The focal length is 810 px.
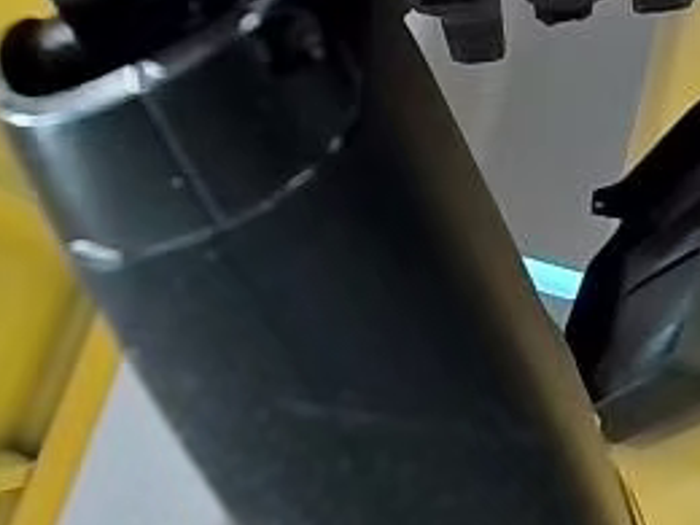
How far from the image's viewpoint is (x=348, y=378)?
6.1 cm

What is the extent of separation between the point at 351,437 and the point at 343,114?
25mm

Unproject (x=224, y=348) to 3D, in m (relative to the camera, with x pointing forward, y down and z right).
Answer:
(0.061, 0.006, -0.009)

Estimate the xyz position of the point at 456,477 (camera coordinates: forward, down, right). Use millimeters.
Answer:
(66, 17, 9)

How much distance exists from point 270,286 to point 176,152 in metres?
0.011

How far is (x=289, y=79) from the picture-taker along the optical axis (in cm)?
5.3

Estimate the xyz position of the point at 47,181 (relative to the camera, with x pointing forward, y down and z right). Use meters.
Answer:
(0.058, -0.006, -0.020)

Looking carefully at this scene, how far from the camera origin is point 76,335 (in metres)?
0.575

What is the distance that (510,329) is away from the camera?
0.064 m

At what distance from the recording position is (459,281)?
0.198ft

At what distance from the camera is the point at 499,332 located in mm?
63

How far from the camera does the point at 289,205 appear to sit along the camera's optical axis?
0.056 meters

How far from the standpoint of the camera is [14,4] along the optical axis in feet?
1.178

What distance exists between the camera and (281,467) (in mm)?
66
